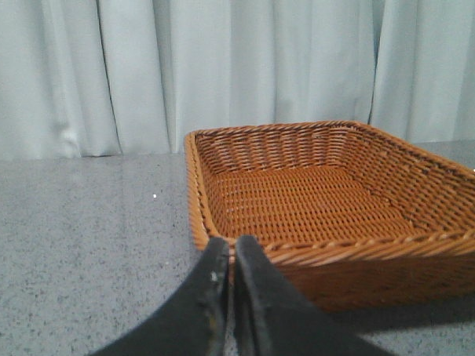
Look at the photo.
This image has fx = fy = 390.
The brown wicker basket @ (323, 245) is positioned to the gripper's right.
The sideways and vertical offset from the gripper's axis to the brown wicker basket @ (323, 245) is 54 millimetres to the right and 41 millimetres down.
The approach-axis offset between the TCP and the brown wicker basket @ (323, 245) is 89 millimetres.
